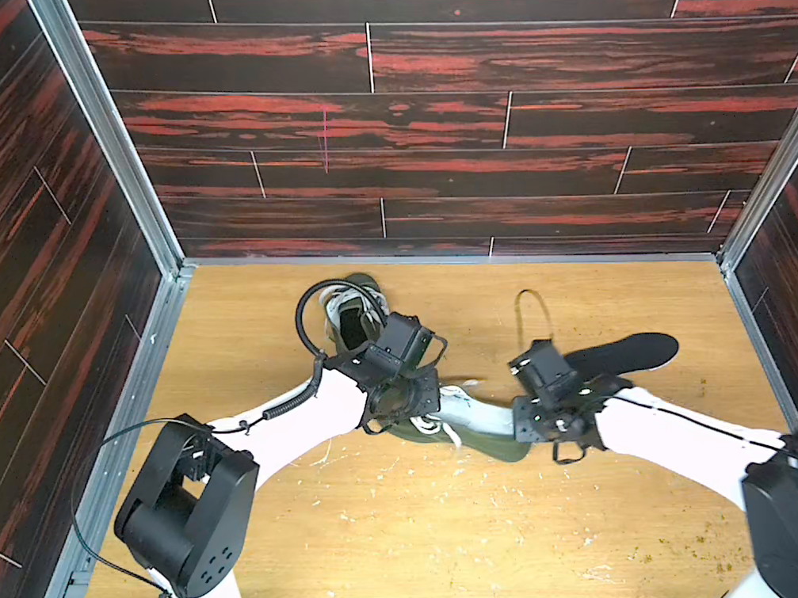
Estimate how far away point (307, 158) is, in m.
1.047
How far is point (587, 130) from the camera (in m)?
1.017
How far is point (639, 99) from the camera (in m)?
0.963
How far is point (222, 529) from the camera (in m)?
0.464
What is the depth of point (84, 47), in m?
0.902
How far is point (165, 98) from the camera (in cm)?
96.9
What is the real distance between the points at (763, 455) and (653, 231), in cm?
77.9
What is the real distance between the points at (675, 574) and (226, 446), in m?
0.682
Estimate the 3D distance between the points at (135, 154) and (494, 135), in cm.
64.8
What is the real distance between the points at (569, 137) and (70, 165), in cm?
82.7
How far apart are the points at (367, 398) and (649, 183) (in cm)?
75.2
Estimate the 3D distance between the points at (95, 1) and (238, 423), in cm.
70.8
